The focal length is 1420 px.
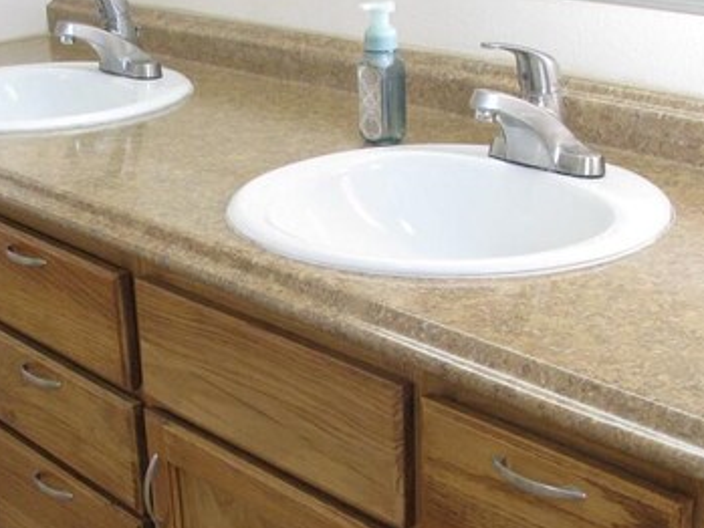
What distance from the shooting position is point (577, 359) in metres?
1.05

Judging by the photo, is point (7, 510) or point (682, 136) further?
point (7, 510)

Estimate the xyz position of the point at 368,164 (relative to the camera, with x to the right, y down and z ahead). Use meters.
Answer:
(0.02, -0.11, 1.58)

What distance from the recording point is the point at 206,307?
4.54 ft

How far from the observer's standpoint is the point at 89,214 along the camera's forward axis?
58.7 inches

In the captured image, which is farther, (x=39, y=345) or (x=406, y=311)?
(x=39, y=345)

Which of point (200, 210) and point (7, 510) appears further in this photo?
point (7, 510)

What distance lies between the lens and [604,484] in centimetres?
102

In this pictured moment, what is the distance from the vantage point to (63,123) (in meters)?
1.82

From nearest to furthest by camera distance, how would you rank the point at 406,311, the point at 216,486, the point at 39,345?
1. the point at 406,311
2. the point at 216,486
3. the point at 39,345

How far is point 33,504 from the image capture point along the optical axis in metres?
1.80

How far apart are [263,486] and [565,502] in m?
0.40

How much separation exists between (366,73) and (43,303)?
0.46m

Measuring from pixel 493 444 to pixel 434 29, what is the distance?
870 millimetres

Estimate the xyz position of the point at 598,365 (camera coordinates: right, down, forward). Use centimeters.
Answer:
(18, 7, 104)

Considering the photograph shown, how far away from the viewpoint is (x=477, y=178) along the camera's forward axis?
1.54 metres

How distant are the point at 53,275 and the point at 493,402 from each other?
676mm

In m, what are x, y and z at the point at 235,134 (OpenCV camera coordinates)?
(-0.14, -0.16, 1.77)

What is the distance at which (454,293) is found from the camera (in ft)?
3.90

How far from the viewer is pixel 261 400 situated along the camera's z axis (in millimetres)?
1338

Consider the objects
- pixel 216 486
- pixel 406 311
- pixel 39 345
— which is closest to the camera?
pixel 406 311

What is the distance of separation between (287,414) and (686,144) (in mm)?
547

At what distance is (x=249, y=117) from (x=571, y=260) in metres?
0.73
